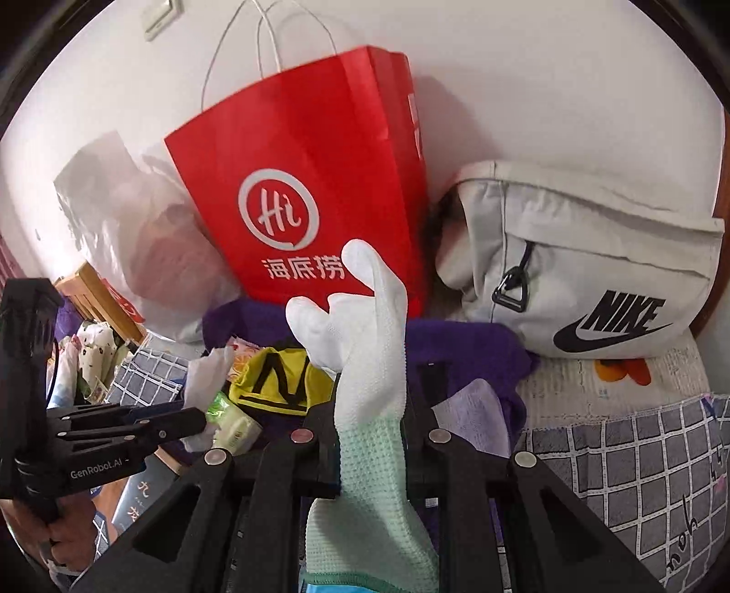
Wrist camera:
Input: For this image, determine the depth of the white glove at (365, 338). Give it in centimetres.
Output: approximately 10.5 centimeters
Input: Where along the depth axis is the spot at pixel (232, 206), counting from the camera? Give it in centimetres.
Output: approximately 23.8 centimeters
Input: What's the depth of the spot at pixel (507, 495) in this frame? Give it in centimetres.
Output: approximately 6.1 centimeters
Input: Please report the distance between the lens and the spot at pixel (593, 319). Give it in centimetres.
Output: approximately 18.7 centimeters
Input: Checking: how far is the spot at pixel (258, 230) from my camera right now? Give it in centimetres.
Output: approximately 25.1 centimeters
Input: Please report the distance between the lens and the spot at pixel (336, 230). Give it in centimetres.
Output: approximately 23.1 centimeters
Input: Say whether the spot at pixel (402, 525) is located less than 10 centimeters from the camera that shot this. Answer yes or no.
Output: yes
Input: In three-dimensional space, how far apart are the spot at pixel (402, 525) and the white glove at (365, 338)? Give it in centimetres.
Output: approximately 6.7 centimeters
